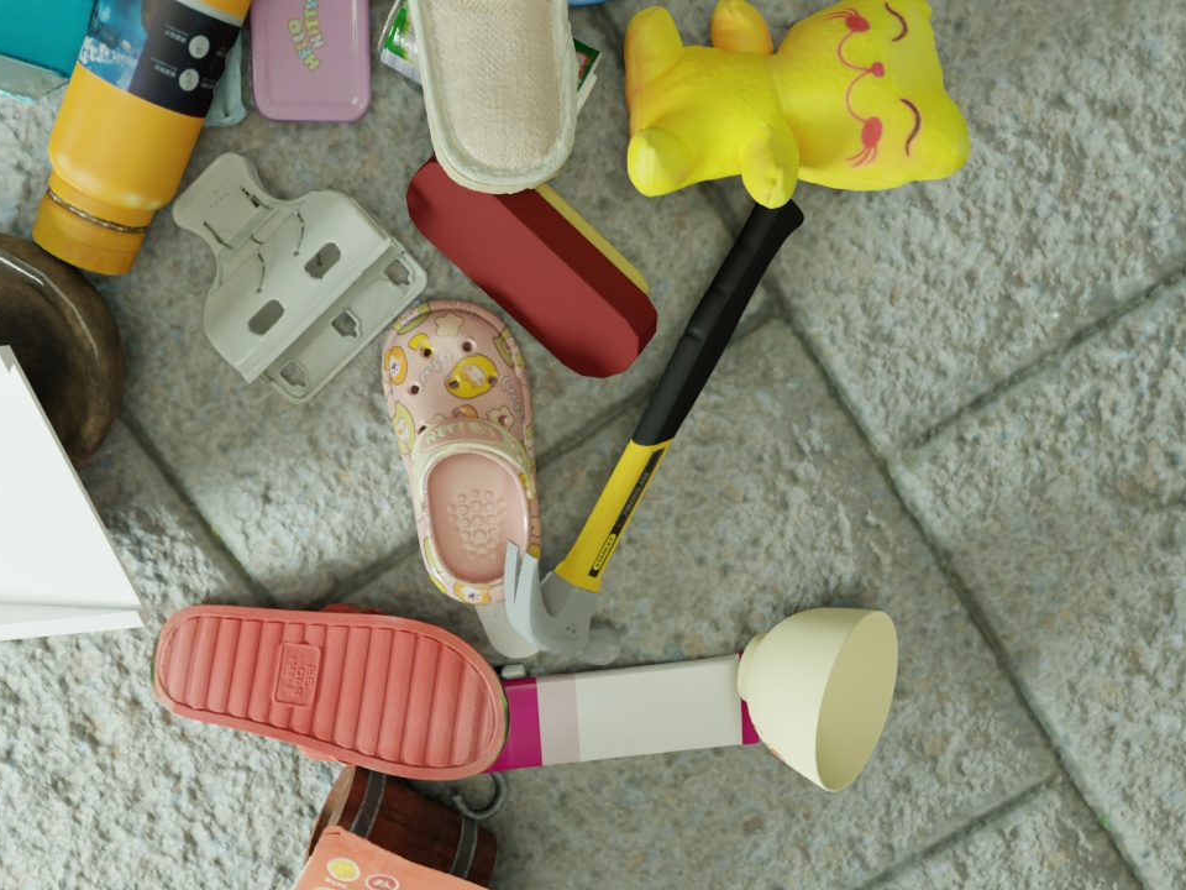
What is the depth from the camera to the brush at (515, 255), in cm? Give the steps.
Edges: (428, 159), (639, 354)
Actual span across the line of sight ≈ 17.5 cm
Span in the image = √((639 - 428)² + (354 - 159)²) = 287 px
Focal length ≈ 1130 px
Distance = focal length × actual span / span in the image = 1130 × 17.5 / 287 = 68.9 cm
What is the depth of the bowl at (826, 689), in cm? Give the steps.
Edges: (829, 607), (829, 791)
Actual span across the line of sight ≈ 12.1 cm
Span in the image = 791 - 607 = 184 px
Distance = focal length × actual span / span in the image = 1130 × 12.1 / 184 = 74.3 cm
